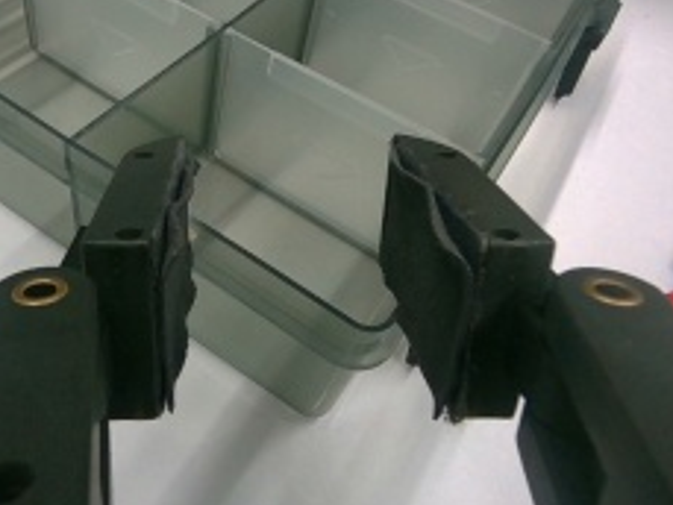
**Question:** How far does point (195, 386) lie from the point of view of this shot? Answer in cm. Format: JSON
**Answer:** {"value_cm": 13.0}

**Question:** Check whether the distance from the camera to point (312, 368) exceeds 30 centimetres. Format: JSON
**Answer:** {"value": false}

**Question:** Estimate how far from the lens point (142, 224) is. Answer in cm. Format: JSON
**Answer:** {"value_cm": 7.2}

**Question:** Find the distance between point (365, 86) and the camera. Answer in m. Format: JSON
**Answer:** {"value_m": 0.190}

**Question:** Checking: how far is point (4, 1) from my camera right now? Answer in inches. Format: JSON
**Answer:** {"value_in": 6.1}

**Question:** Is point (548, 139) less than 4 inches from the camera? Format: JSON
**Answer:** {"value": false}

